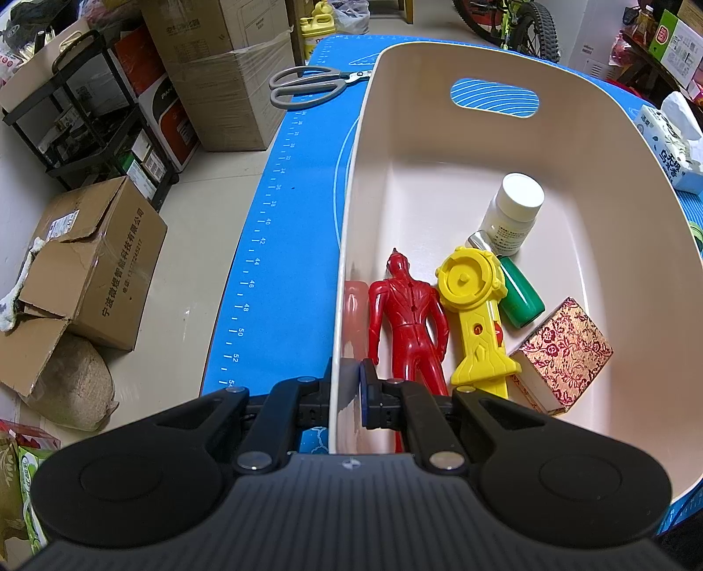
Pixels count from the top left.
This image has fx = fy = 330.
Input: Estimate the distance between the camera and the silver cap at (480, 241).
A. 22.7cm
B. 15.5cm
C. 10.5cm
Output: A. 22.7cm
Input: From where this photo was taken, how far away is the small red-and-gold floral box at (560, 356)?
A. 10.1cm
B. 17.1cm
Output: B. 17.1cm
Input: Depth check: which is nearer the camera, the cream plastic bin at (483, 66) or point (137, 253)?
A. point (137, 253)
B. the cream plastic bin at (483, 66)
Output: B. the cream plastic bin at (483, 66)
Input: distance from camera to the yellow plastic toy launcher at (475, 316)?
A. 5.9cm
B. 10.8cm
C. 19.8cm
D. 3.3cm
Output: C. 19.8cm
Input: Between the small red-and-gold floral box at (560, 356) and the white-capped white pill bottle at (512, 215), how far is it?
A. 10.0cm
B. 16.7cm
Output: A. 10.0cm
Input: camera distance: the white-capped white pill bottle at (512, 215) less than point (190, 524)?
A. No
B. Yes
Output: A. No
